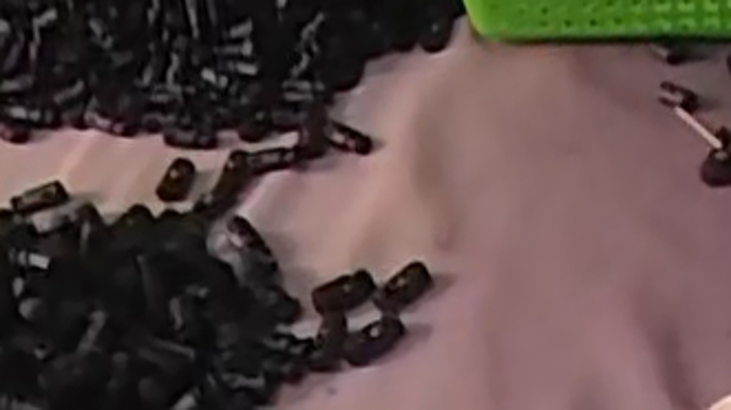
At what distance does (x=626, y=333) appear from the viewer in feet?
1.800

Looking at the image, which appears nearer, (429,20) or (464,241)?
(464,241)

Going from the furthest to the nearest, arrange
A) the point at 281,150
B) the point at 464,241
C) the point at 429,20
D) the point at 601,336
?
the point at 429,20, the point at 281,150, the point at 464,241, the point at 601,336

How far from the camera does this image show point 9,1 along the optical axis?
2.656ft

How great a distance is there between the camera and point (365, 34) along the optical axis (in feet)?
2.535

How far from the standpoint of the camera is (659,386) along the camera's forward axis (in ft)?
1.722

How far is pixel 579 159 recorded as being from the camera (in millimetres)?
666

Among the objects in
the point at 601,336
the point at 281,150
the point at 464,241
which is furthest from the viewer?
the point at 281,150

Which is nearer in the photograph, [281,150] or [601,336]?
[601,336]

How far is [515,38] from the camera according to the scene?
76.1cm

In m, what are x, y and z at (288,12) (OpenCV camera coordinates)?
(-0.044, -0.112, 0.777)

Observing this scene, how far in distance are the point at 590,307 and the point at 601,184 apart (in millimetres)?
95

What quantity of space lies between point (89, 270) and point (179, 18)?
0.235m

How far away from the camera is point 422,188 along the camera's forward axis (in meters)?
0.661

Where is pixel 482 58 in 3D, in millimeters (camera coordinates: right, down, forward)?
(67, -84, 753)

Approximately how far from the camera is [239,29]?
765 mm

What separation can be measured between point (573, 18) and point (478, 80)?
0.071 meters

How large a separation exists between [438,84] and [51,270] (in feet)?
0.820

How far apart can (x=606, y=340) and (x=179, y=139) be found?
0.938 ft

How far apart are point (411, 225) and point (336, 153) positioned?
81 mm

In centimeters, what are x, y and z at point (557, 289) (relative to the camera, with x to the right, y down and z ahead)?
(8.5, 3.8, 58.1)

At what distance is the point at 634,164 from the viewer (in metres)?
0.649
